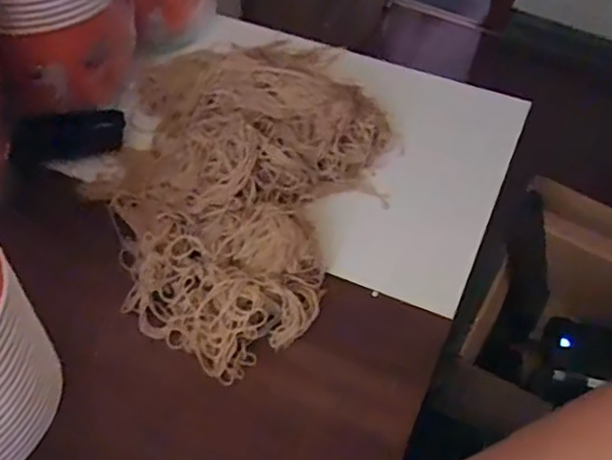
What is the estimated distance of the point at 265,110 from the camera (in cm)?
64.3

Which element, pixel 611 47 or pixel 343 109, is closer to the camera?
pixel 343 109

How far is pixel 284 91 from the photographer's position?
63.8cm

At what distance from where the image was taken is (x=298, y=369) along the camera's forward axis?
0.534m

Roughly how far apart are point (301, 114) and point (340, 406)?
289mm

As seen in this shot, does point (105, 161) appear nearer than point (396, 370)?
No

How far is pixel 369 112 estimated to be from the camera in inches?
28.09

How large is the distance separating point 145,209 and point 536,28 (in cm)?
187.7

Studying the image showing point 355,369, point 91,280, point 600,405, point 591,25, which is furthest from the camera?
point 591,25

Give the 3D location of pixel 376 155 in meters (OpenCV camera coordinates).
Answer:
(0.075, -0.078, 0.680)

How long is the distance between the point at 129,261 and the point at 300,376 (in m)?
0.191

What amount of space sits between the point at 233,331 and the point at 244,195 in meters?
0.150

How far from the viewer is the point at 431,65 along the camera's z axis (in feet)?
8.165

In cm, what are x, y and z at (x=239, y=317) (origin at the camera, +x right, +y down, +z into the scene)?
(-5.4, 7.0, 51.9)

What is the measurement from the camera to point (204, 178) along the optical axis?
1.959ft

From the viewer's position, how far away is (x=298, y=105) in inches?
25.26

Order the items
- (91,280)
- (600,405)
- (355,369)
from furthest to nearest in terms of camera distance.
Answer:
(91,280), (355,369), (600,405)

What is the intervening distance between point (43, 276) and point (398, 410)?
0.384m

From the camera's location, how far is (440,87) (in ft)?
2.727

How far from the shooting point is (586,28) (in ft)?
7.242

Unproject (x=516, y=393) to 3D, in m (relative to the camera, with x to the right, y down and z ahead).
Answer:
(0.200, 0.155, 0.606)

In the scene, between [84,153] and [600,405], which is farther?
[84,153]

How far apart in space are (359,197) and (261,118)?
0.419ft
